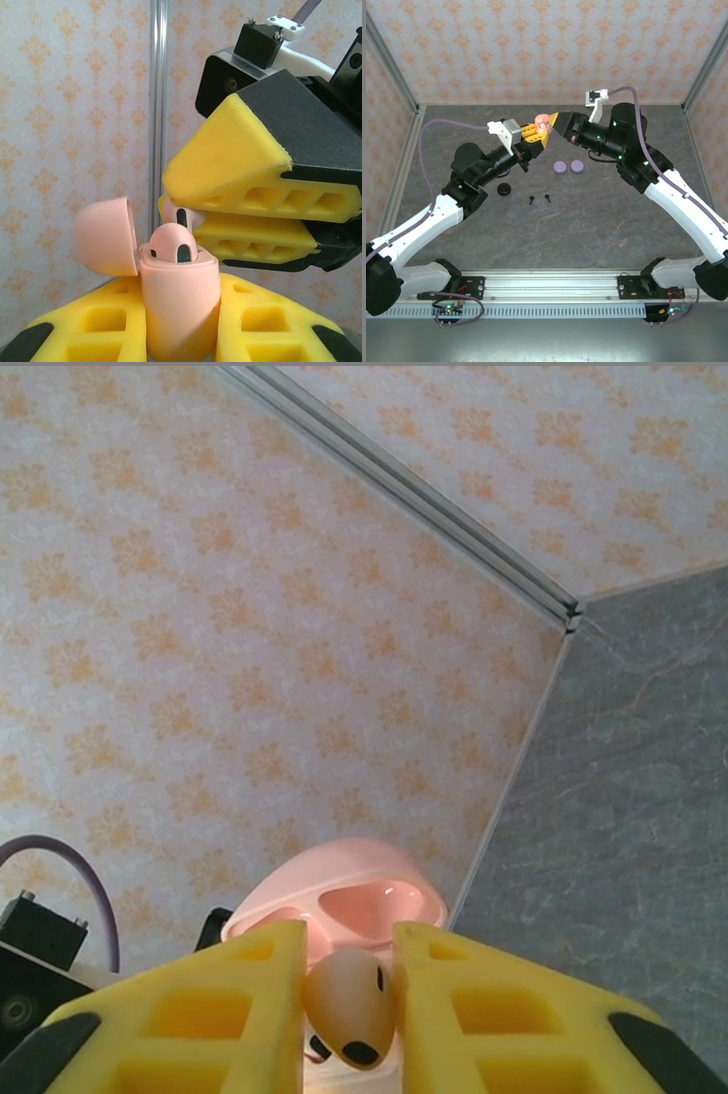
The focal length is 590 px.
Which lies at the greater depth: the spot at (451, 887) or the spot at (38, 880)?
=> The spot at (451, 887) is deeper.
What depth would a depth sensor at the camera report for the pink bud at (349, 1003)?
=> Somewhere near 3.4 inches.
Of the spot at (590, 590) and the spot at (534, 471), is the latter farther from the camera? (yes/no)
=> no
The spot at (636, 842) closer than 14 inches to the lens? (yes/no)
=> no
